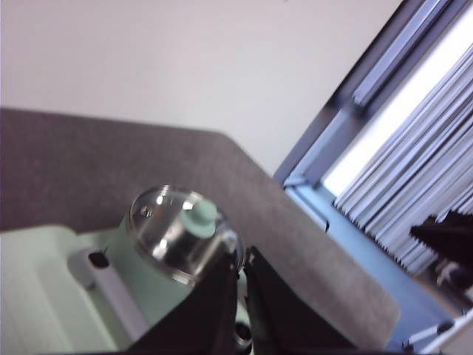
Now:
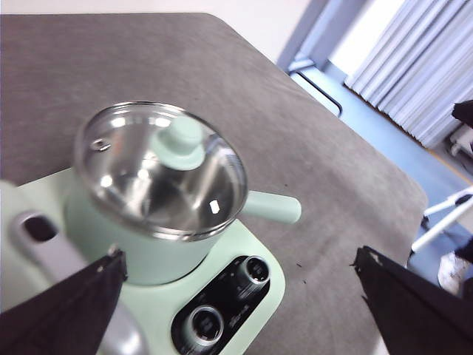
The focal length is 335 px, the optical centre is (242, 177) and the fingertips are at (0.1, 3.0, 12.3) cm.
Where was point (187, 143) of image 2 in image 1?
[205, 219]
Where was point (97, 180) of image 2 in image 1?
[141, 234]
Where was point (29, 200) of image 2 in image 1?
[83, 244]
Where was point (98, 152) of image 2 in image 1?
[144, 217]
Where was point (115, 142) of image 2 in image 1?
[156, 211]
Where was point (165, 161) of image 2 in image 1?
[188, 228]
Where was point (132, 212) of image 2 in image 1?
[161, 259]
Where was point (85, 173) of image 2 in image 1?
[134, 228]
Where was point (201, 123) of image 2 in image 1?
[216, 208]
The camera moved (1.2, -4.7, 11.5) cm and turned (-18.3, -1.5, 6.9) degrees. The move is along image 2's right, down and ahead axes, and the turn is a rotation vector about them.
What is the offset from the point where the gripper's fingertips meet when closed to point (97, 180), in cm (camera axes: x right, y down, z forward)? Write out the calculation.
Same point in image 1: (141, 234)
Lens distortion: small
Without the rotation = (141, 234) rotated by (18.3, 1.5, -6.9) degrees = (152, 137)
Shift in x = 152 - 97 = 55 px
Pixels from centre = 152 - 242 = -90 px
Depth = (focal length × move right - pixels from centre × move ahead) / shift = (335 × 1.2 - (-90) × 11.5) / 55 = (402 - (-1035)) / 55 = 1437 / 55 = 26.1 cm
Right of the camera = (x - centre x) × depth / focal length = (97 - 242) × 26.1 / 335 = -11.3 cm
Down from the camera = (y - centre y) × depth / focal length = (180 - 177) × 26.1 / 335 = 0.2 cm
From the fingertips = (right, down, depth) - fingertips = (-11.3, 0.2, 26.1) - (0.1, 3.0, 12.3) = (-11.4, -2.8, 13.8) cm
Between the fingers? no
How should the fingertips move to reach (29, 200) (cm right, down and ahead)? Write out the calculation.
Same point in image 1: (83, 244)
Lens distortion: small
Without the rotation = (83, 244) rotated by (18.3, 1.5, -6.9) degrees = (99, 154)
Shift in x = 99 - 29 = 70 px
Pixels from centre = 99 - 242 = -143 px
Depth = (focal length × move right - pixels from centre × move ahead) / shift = (335 × 1.2 - (-143) × 11.5) / 70 = (402 - (-1644.5)) / 70 = 2046.5 / 70 = 29.2 cm
Right of the camera = (x - centre x) × depth / focal length = (29 - 242) × 29.2 / 335 = -18.6 cm
Down from the camera = (y - centre y) × depth / focal length = (200 - 177) × 29.2 / 335 = 2.0 cm
From the fingertips = (right, down, depth) - fingertips = (-18.6, 2.0, 29.2) - (0.1, 3.0, 12.3) = (-18.7, -1.0, 16.9) cm
Between the fingers? no
